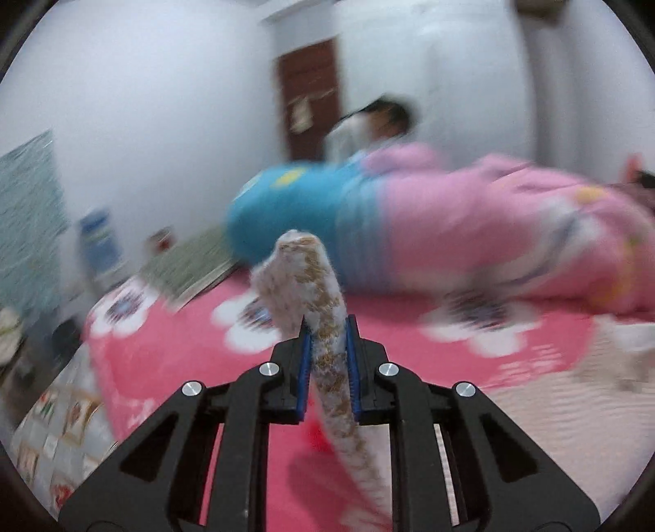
**Is the point at <226, 188> less than 1 meter away from where the picture was taken? Answer yes or no.**
no

**Is the pink bedsheet @ <172, 360> less than 0.3 meters away from where the picture was taken? Answer yes or no.**
no

**Is the checked jacket @ <324, 327> less than 0.05 meters away from where the picture was taken? Answer yes or no.**
no

**Is the point at <309, 91> less than 5 meters away from where the picture was taken? Answer yes or no.**
yes

**Is the point at <250, 133> less than 0.92 meters away from where the picture was taken? Answer yes or no.**
no

**Is the point at <180, 202> less than 4 meters away from where the picture was taken? Answer yes or no.**
yes

